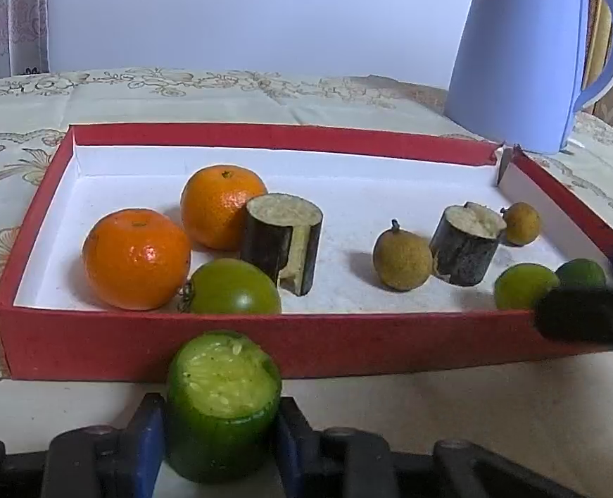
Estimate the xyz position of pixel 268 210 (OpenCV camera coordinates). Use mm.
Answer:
(-16, -16, 221)

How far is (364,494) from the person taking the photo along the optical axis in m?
0.078

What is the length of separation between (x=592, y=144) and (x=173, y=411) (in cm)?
70.1

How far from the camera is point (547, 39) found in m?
0.489

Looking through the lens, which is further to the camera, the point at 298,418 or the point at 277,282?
the point at 277,282

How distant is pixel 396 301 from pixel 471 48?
40.9 cm

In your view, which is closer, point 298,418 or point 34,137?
point 298,418

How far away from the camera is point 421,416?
0.182 meters

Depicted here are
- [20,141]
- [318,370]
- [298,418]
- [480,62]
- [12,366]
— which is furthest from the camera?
[480,62]

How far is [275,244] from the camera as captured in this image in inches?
8.47

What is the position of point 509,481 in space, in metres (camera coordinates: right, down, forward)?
(0.038, 0.040, 0.083)

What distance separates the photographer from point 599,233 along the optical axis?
0.960ft

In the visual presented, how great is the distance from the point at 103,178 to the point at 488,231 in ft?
0.736

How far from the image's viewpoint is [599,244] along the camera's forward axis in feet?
0.953

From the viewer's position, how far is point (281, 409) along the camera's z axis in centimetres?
13.7

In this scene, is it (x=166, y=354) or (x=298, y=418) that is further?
(x=166, y=354)

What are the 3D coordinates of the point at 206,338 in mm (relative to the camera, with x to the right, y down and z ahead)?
(-28, 25, 146)

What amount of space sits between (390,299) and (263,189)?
78 millimetres

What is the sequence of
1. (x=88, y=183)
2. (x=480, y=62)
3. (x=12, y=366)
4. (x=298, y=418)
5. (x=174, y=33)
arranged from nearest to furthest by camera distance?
(x=298, y=418)
(x=12, y=366)
(x=88, y=183)
(x=480, y=62)
(x=174, y=33)

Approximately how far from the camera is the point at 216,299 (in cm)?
17.6

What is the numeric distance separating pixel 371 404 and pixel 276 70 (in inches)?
42.04

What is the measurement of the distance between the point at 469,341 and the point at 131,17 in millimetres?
1166

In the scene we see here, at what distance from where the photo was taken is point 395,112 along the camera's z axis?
55.7 centimetres
